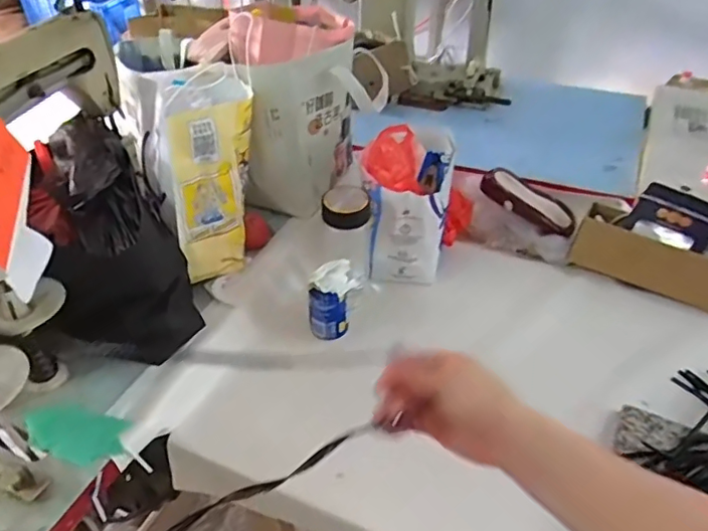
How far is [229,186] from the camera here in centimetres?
91.6

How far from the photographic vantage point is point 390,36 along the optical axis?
1.421 m

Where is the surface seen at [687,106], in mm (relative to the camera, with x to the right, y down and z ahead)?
(777, -373, 1423)

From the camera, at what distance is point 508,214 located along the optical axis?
119.8 centimetres

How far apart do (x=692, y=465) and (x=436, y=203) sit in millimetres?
502

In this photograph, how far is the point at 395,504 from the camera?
0.771 meters

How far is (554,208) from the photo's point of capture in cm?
119.3

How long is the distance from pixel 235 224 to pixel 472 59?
0.861 metres

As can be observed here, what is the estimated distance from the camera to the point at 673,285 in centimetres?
113.1

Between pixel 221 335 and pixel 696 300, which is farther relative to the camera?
pixel 696 300

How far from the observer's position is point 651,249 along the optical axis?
106.5 cm

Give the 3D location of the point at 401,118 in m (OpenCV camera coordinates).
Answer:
(0.122, -0.382, 1.521)

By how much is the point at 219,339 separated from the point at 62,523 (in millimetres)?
341

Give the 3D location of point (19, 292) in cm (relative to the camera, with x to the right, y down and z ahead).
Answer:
(-27.7, 2.2, 46.4)

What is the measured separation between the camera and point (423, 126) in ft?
5.078

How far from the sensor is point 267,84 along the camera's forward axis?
969 millimetres

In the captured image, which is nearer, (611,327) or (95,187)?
(95,187)

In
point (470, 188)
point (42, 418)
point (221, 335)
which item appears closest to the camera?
point (42, 418)

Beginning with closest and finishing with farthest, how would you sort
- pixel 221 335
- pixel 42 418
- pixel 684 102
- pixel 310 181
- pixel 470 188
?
pixel 42 418
pixel 221 335
pixel 310 181
pixel 470 188
pixel 684 102

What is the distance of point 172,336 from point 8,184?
0.427m

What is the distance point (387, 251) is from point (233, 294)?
277 mm

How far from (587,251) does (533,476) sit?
0.752 meters
